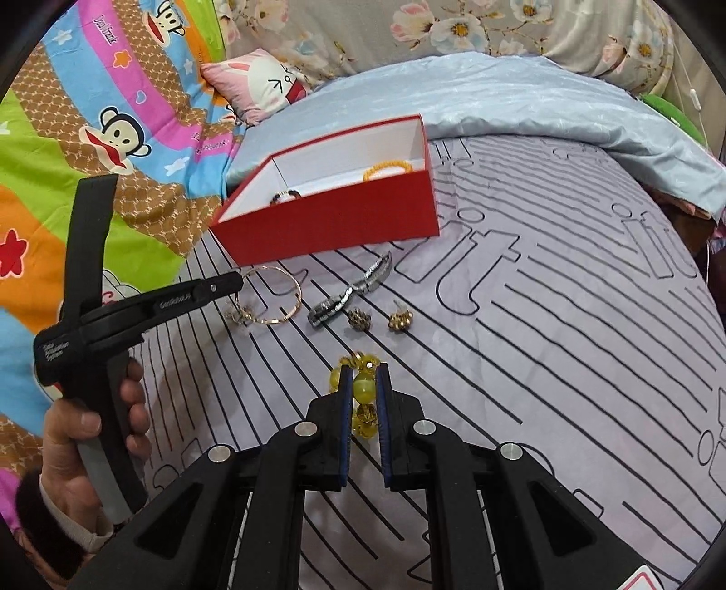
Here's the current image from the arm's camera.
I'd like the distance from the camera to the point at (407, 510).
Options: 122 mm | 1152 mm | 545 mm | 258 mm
122 mm
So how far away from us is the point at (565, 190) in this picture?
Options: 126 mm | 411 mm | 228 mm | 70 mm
228 mm
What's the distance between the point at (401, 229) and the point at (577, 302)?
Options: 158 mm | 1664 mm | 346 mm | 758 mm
158 mm
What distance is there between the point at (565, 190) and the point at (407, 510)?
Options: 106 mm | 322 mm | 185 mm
322 mm
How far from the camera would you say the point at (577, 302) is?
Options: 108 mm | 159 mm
159 mm
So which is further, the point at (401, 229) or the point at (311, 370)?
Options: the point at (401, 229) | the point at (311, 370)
the point at (401, 229)
